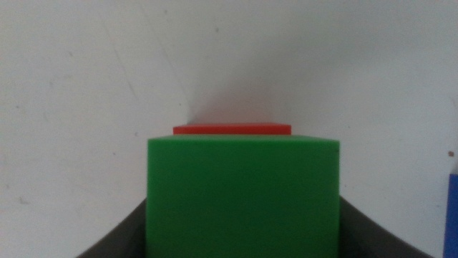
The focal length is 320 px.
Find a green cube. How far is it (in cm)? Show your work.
Location: (242, 196)
Opposite edges: (147, 196), (338, 196)
Size in the image = 338 - 147 = 191 px
Actual size ≈ 5.4 cm
Distance from the camera = focal length × actual size / size in the image = 320 × 5.4 / 191 = 9.0 cm
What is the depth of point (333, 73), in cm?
19.1
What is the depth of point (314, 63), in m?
0.19
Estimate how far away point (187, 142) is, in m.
0.09
